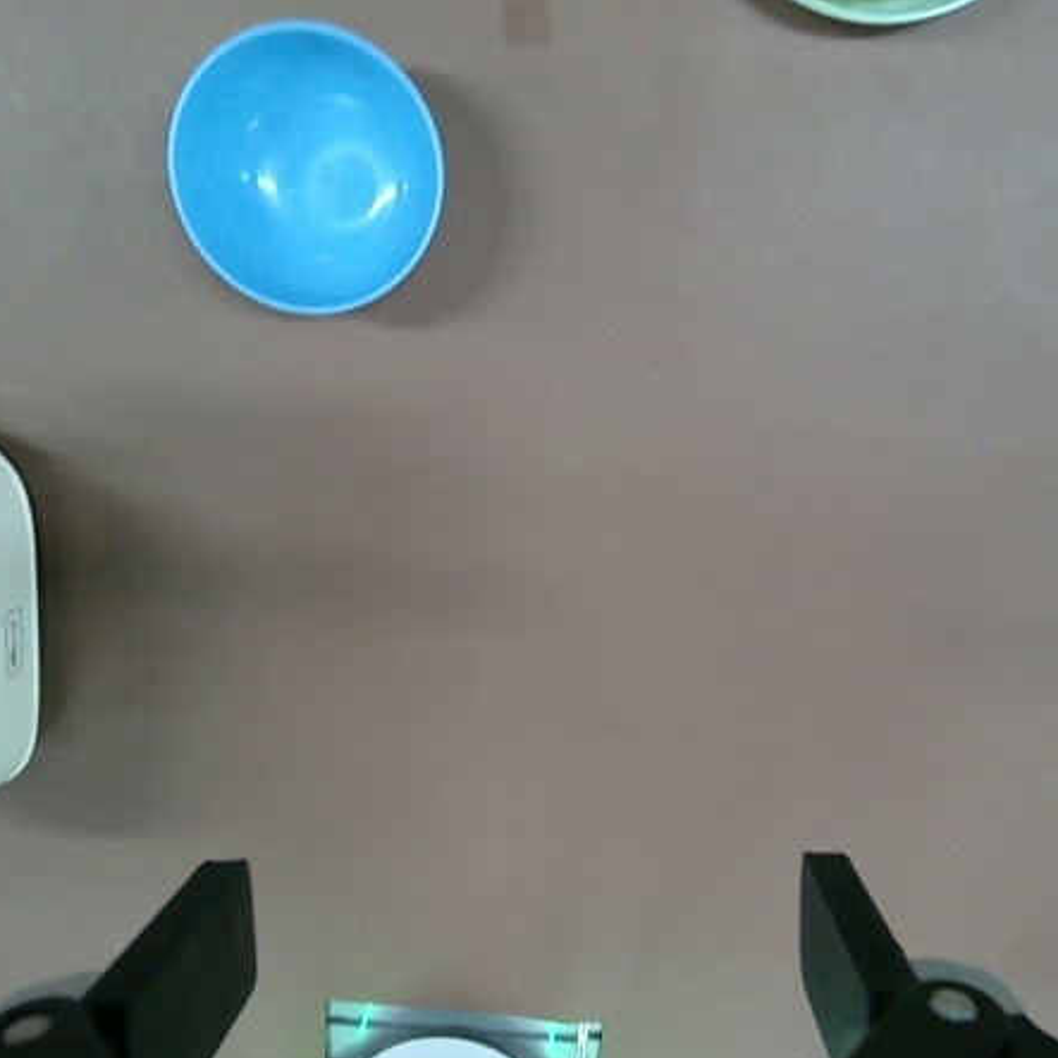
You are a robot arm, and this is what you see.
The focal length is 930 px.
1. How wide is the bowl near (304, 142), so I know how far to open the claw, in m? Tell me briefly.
Close to 0.133 meters.
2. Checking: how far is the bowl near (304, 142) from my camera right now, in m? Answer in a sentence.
It's 0.486 meters away.
